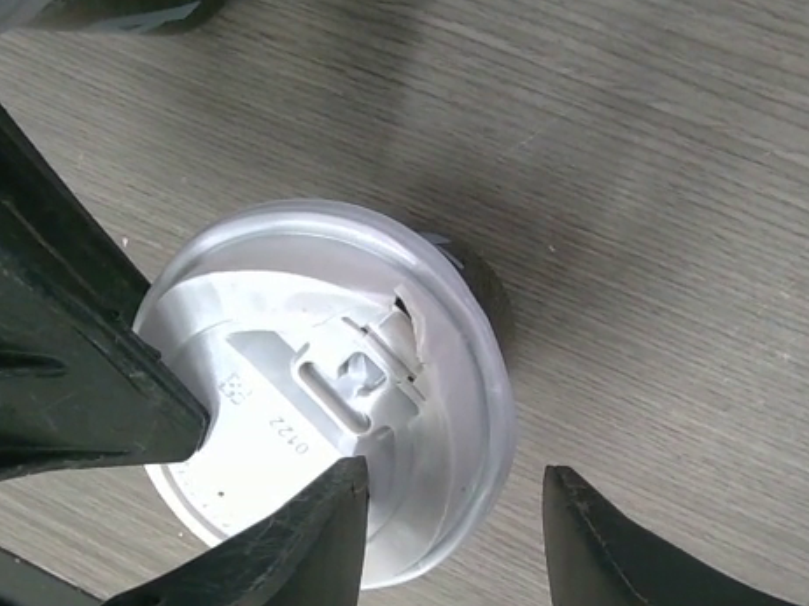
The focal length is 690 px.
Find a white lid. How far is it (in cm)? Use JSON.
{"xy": [328, 335], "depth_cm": 13.4}
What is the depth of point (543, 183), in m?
0.215
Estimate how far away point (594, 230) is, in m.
0.216
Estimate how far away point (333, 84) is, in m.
0.220
